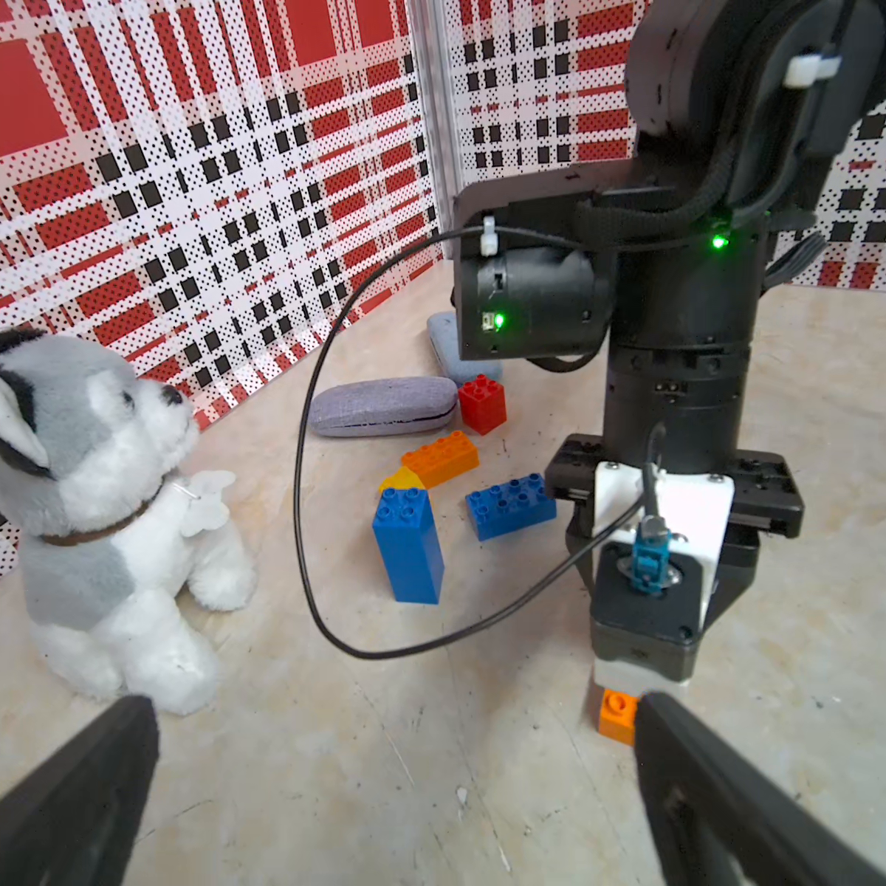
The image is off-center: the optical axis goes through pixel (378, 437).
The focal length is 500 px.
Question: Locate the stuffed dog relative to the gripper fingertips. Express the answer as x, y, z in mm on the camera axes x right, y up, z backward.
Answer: (-164, 51, -171)

